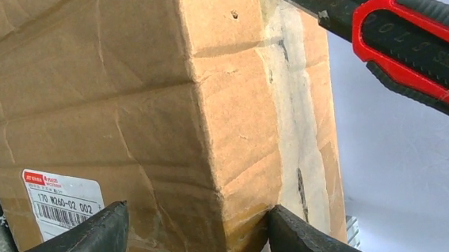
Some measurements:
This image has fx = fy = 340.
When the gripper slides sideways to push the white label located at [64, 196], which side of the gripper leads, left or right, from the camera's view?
Left
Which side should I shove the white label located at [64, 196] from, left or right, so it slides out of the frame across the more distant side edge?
Left
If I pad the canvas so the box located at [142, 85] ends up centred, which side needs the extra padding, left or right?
Left
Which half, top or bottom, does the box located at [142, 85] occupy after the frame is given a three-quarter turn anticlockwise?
Top
